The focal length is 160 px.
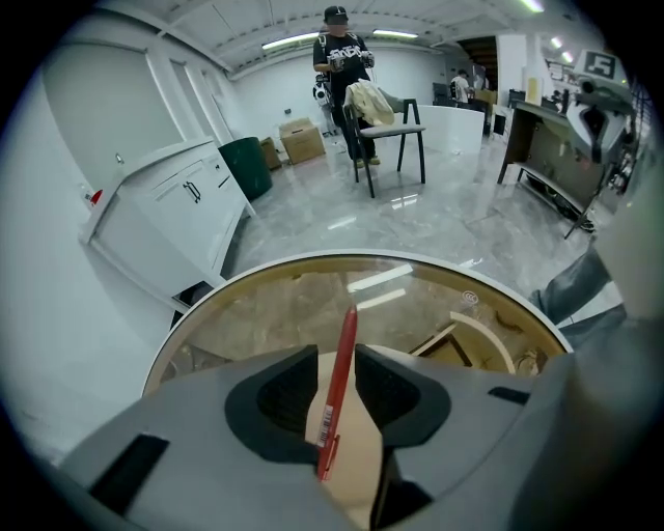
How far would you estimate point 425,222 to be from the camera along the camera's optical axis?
2.619ft

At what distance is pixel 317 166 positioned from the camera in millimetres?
1836

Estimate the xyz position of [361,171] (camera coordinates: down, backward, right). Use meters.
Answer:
(-0.963, -1.420, 0.275)

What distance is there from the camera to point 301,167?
6.582ft

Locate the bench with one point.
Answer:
(259, 311)

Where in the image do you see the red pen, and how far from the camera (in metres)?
[341,363], 0.100 metres

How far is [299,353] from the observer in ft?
0.28

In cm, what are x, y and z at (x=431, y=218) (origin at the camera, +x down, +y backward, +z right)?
(-28.6, -80.8, 56.4)

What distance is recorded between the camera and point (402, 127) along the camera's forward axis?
0.72 m

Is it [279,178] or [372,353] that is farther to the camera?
[279,178]

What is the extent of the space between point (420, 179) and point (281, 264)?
1398mm

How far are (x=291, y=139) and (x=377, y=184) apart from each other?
177.6 centimetres

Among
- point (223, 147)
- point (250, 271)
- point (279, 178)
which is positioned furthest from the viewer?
point (279, 178)

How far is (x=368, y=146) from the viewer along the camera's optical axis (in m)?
1.37

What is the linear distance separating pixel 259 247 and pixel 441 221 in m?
1.15

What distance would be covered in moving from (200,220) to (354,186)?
1.14m

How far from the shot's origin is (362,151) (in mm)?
868

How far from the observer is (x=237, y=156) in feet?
3.83

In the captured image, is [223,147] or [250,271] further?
[223,147]
